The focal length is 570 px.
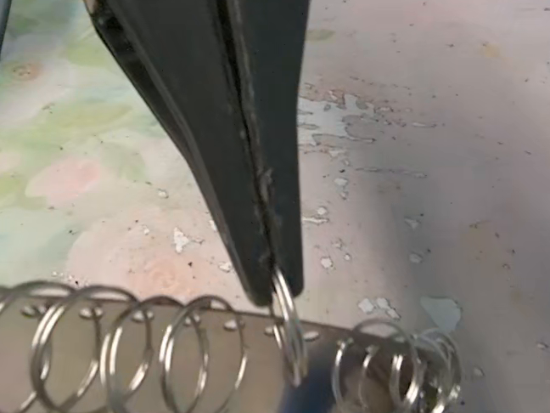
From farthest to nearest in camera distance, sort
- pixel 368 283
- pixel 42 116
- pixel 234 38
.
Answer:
pixel 42 116, pixel 368 283, pixel 234 38

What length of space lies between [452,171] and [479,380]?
12.8 cm

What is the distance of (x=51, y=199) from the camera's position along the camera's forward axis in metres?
0.341

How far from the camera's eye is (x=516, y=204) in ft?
1.134

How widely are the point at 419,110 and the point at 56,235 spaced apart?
0.815 feet

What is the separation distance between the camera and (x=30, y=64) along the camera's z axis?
42.2 cm

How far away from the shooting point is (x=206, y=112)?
86mm

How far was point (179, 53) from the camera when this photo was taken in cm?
8.2

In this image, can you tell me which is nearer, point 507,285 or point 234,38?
point 234,38

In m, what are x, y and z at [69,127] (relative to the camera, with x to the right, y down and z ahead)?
(-0.139, -0.050, 0.380)

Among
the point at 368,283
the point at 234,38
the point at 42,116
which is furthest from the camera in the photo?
the point at 42,116

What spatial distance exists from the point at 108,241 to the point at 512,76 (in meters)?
0.306

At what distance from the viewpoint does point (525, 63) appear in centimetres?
43.4

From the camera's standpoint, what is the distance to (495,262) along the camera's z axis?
0.320m

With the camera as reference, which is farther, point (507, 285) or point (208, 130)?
point (507, 285)

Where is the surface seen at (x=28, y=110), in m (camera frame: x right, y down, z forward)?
(-0.172, -0.063, 0.391)

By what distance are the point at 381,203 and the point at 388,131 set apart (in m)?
0.062

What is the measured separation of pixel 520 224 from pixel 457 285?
0.060 meters

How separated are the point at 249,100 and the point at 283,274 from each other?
0.091ft

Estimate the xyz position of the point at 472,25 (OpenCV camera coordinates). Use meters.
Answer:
(0.160, -0.139, 0.465)

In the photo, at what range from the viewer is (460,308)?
0.301 meters

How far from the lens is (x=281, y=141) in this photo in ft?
0.302
